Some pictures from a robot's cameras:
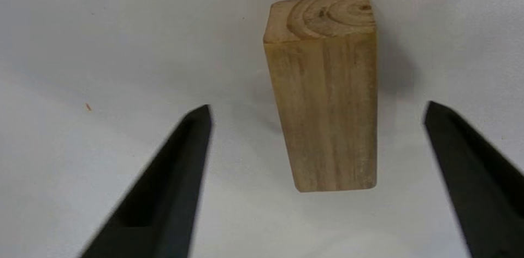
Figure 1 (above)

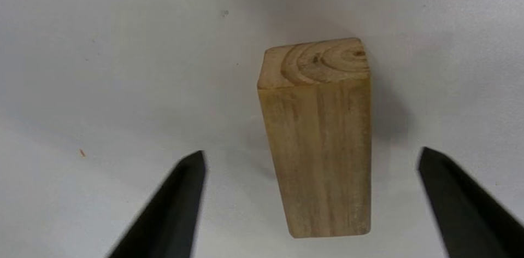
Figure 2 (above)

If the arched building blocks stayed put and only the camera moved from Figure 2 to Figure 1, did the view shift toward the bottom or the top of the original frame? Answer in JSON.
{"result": "the bottom"}
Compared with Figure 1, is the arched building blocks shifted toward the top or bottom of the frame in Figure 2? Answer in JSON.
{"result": "bottom"}
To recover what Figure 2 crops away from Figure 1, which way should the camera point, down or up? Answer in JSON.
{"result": "down"}
